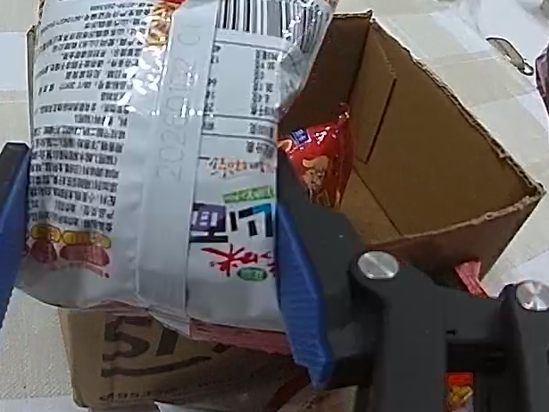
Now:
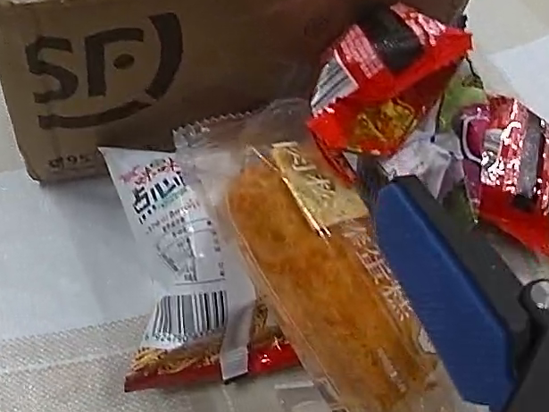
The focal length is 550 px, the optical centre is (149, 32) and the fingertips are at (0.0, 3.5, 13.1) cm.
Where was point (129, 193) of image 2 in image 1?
out of view
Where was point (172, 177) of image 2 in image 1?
out of view
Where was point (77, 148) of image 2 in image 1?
[130, 388]
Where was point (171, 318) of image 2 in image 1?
out of view
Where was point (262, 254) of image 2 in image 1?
out of view
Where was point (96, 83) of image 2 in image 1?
[166, 347]
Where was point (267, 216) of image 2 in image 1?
out of view
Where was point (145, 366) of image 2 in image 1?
out of view
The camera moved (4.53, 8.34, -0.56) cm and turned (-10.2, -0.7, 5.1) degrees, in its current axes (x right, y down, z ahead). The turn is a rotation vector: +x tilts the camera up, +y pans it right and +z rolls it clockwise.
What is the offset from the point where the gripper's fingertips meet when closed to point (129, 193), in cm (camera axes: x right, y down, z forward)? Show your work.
Match in image 1: out of view, so can't triangulate
Depth ≈ 24.1 cm
Right of the camera ≈ -0.9 cm
Down from the camera ≈ 7.3 cm
From the fingertips = (right, down, depth) - fingertips = (-0.9, 7.3, 24.1) - (0.0, 3.5, 13.1) = (-0.9, 3.8, 11.0) cm
Between the fingers? no
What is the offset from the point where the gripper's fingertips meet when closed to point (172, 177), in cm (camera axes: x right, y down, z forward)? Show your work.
Match in image 1: out of view, so can't triangulate
Depth ≈ 23.2 cm
Right of the camera ≈ 1.0 cm
Down from the camera ≈ 6.3 cm
From the fingertips = (right, down, depth) - fingertips = (1.0, 6.3, 23.2) - (0.0, 3.5, 13.1) = (1.0, 2.8, 10.1) cm
Between the fingers? no
